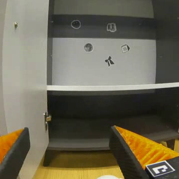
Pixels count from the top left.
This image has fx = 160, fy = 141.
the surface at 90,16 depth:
61.3 cm
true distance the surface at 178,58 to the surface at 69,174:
54.8 cm
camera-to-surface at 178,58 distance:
49.4 cm
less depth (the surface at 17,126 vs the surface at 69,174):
The surface at 17,126
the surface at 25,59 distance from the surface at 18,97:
7.8 cm
